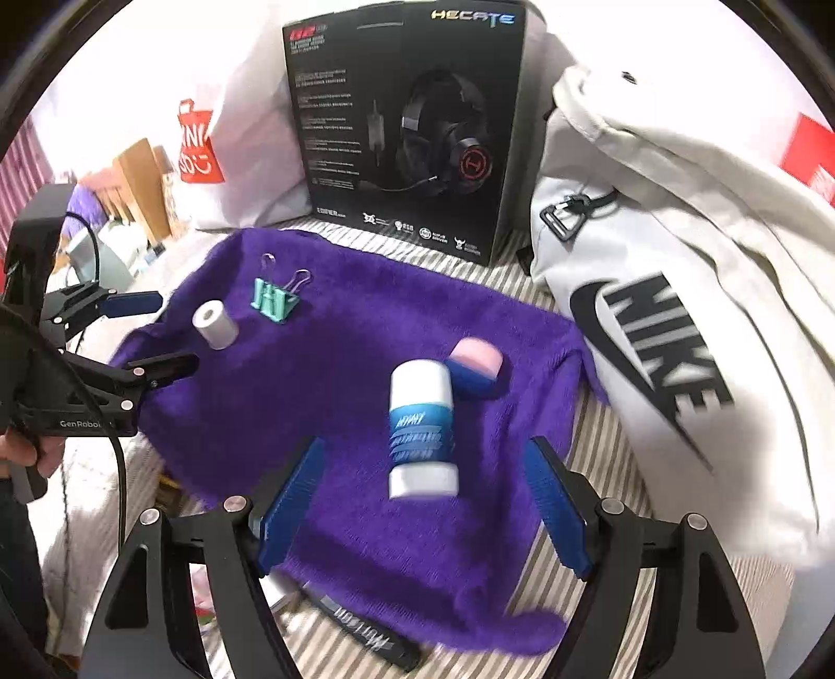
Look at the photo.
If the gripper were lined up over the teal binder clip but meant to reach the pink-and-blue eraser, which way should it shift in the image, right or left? right
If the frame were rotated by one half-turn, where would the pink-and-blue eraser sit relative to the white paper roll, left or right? left
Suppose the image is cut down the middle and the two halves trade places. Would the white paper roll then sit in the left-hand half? no
